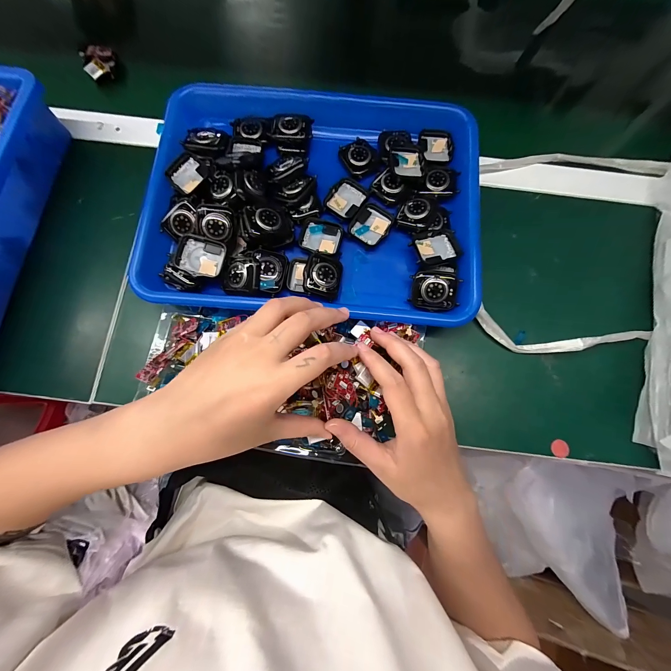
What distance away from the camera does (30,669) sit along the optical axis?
16.0 centimetres

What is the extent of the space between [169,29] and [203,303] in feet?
5.452

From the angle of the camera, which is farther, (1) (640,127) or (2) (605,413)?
(1) (640,127)

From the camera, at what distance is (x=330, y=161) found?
0.310 metres

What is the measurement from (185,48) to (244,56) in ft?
0.821

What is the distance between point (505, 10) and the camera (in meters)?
0.612

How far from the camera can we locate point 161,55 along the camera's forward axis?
4.015ft

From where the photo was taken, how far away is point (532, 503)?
0.558 m

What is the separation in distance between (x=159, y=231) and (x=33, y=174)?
156mm

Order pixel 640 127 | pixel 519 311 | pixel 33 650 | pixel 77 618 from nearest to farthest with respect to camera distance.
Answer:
pixel 33 650 → pixel 77 618 → pixel 519 311 → pixel 640 127

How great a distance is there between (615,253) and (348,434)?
0.399 m

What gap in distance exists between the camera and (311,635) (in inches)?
7.35

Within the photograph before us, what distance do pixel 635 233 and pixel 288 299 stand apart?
0.424 metres

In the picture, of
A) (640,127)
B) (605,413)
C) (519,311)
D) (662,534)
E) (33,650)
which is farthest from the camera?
(640,127)

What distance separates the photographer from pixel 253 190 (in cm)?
28.1

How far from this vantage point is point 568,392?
0.292 m

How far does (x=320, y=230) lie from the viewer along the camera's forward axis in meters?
0.294

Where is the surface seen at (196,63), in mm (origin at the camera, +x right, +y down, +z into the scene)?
(-642, -1259, 1317)

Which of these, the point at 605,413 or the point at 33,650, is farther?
the point at 605,413

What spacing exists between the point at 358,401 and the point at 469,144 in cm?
29.0

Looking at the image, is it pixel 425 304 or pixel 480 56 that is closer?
pixel 425 304

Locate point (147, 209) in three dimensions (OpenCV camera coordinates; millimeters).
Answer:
(-179, -120, 271)

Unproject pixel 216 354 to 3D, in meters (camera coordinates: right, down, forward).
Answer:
(-0.079, 0.013, 0.189)
